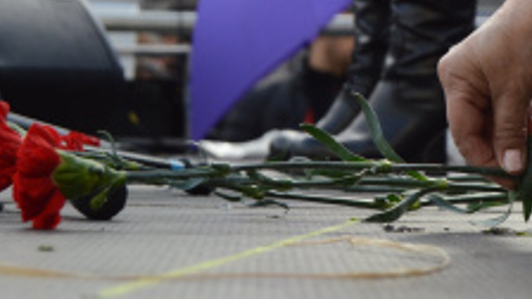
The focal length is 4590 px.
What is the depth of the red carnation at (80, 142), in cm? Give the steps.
Edge pixels: (61, 139), (100, 144)
Physical span: about 2.8 cm
Span in pixels = sqrt((100 - 61)^2 + (144 - 139)^2) = 39 px
Distance = focal length * physical span / span in pixels = 4590 * 2.8 / 39 = 329.5 cm
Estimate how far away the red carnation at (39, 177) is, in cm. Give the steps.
Edge pixels: (39, 124), (39, 229)
Physical span: about 6.9 cm
Span in pixels = 229 - 124 = 105 px
Distance = focal length * physical span / span in pixels = 4590 * 6.9 / 105 = 301.6 cm
